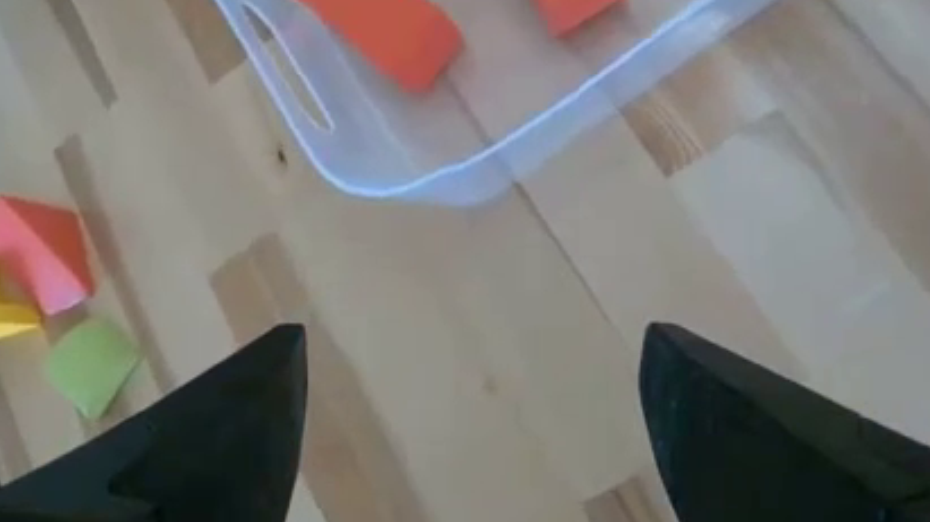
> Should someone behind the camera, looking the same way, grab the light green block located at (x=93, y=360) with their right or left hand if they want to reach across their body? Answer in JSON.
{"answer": "right"}
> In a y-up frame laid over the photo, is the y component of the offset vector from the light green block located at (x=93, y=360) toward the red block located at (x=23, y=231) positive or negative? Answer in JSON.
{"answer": "positive"}
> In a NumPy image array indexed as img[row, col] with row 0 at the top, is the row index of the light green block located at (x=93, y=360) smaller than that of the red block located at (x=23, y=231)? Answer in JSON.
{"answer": "no"}
